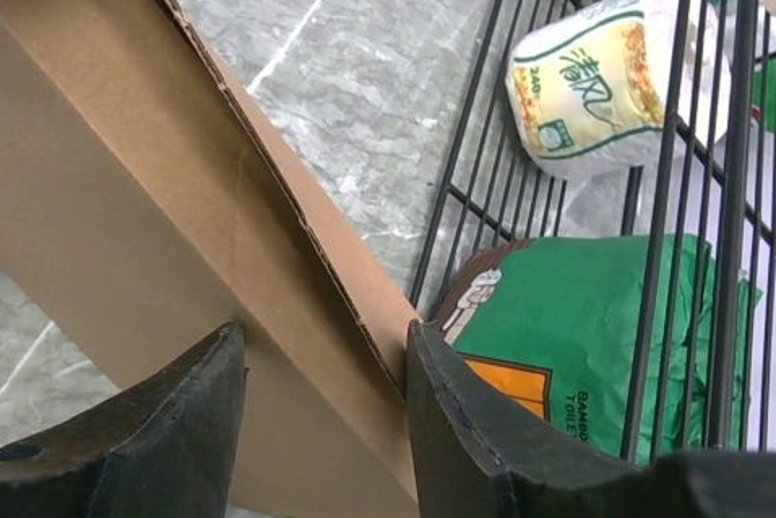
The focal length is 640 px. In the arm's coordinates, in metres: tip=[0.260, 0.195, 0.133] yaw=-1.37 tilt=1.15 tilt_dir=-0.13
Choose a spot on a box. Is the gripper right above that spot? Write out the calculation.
Box: at (46, 88)
Where the gripper would land: (321, 338)
Error right in the image ~ -0.063 m
Error up in the image ~ 0.046 m
Image right, in the arm's axes = (cos(yaw), sin(yaw)) = (cos(-1.37), sin(-1.37)) = (0.199, -0.980)
Image up, in the arm's axes = (-sin(yaw), cos(yaw)) = (0.980, 0.199)
Move = error right * image right + error up * image up = -0.063 * (0.199, -0.980) + 0.046 * (0.980, 0.199) = (0.033, 0.071) m
Target = tip + move = (0.260, 0.195) + (0.033, 0.071) = (0.293, 0.266) m
Length of the move = sqrt(0.033**2 + 0.071**2) = 0.078 m
Lined up (within 0.02 m)? 0.078 >= 0.02, so no
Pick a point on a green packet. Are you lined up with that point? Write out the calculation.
Green packet: at (539, 312)
Where the gripper would land: (321, 338)
Error right in the image ~ 0.146 m
Error up in the image ~ 0.017 m
Image right, in the arm's axes = (cos(yaw), sin(yaw)) = (cos(-1.37), sin(-1.37)) = (0.199, -0.980)
Image up, in the arm's axes = (-sin(yaw), cos(yaw)) = (0.980, 0.199)
Move = error right * image right + error up * image up = 0.146 * (0.199, -0.980) + 0.017 * (0.980, 0.199) = (0.046, -0.140) m
Target = tip + move = (0.260, 0.195) + (0.046, -0.140) = (0.306, 0.055) m
Length of the move = sqrt(0.046**2 + (-0.140)**2) = 0.147 m
Lined up (within 0.02 m)? 0.147 >= 0.02, so no
